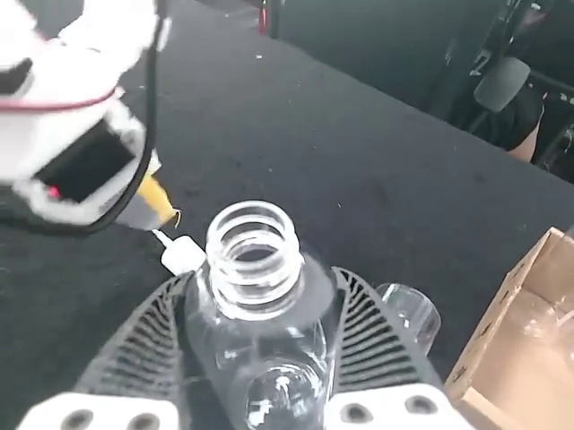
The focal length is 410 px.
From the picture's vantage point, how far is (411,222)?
0.33 meters

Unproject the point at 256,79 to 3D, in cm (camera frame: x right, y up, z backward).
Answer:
(-2.7, 14.7, -45.2)

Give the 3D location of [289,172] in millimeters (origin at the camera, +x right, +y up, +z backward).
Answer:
(7, 34, -355)

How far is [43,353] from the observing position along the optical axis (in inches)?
9.27

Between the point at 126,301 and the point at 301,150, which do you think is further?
the point at 301,150

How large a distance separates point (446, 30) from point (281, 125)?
1.884ft

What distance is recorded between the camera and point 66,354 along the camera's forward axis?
0.24 meters

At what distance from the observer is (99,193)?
0.18m

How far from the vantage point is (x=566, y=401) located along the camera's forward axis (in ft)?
0.78

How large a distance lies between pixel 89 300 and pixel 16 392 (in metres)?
0.06

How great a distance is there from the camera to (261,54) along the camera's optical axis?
494 mm

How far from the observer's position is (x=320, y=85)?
46.1cm

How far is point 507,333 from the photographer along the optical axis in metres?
0.27

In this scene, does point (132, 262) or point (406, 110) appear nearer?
point (132, 262)

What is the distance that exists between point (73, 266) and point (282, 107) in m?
0.25

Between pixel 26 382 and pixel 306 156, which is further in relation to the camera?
pixel 306 156

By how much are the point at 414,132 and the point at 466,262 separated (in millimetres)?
167

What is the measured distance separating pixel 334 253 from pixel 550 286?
0.15 metres

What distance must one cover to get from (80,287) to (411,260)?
23.2 centimetres

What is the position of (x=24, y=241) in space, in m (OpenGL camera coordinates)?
(-0.178, -0.021, -0.284)

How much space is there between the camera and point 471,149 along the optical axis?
1.379ft
